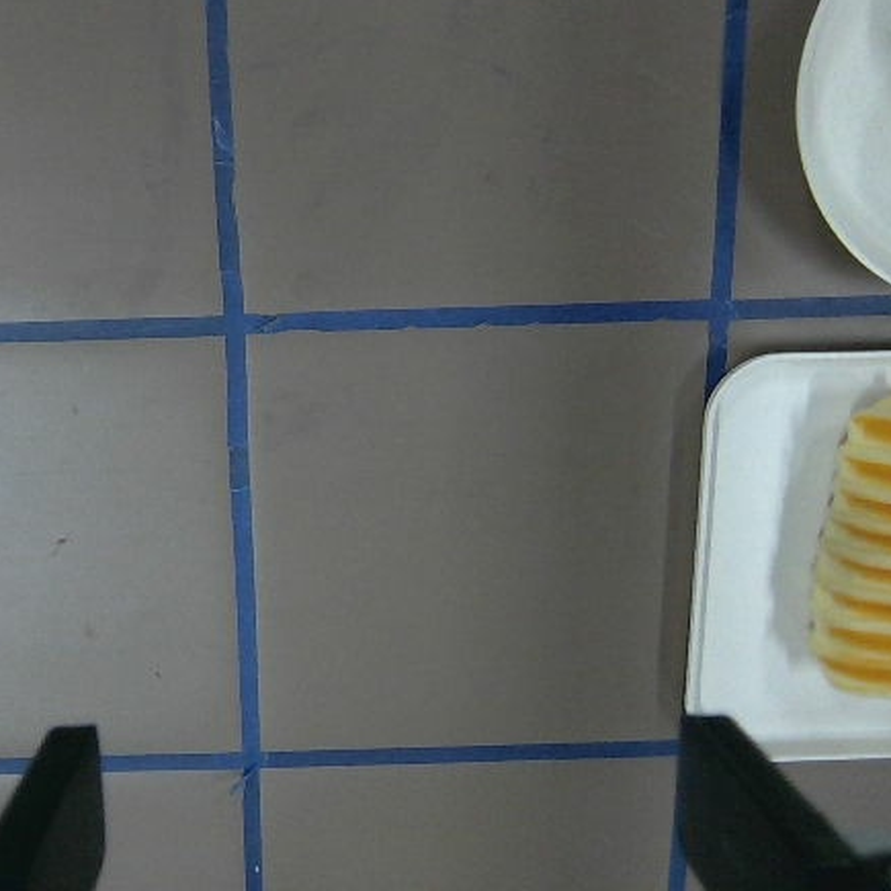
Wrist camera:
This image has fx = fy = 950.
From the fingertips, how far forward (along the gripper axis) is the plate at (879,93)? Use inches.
11.8 in
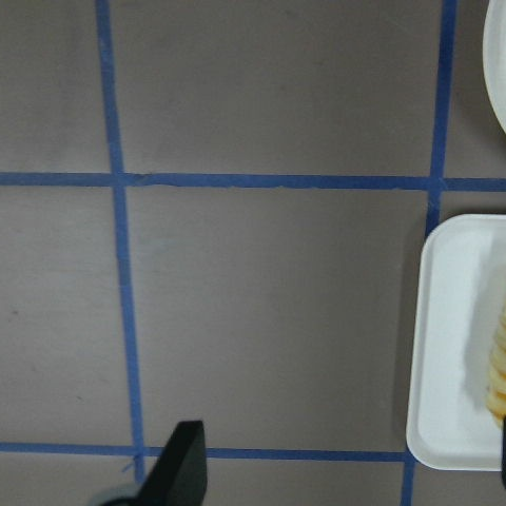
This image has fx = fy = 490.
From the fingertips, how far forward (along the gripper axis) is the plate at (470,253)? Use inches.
8.7 in
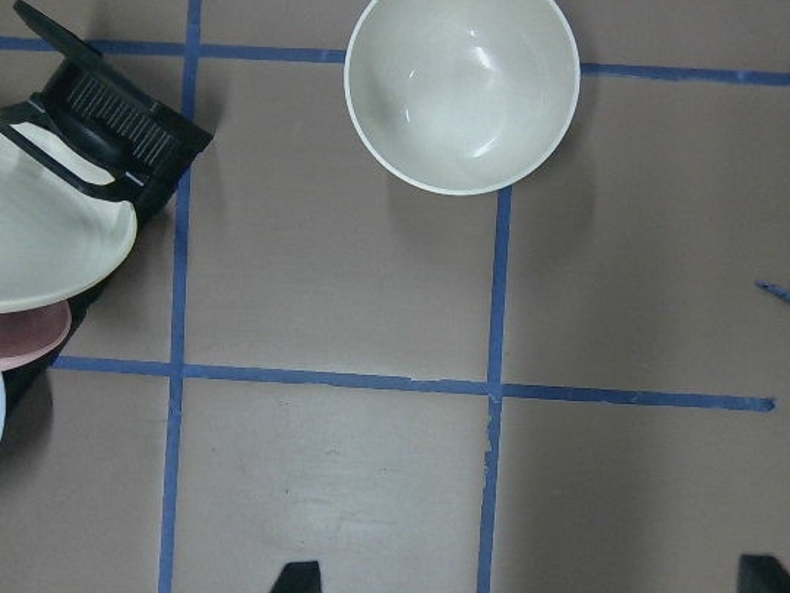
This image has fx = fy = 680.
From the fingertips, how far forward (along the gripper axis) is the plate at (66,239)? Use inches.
12.2 in
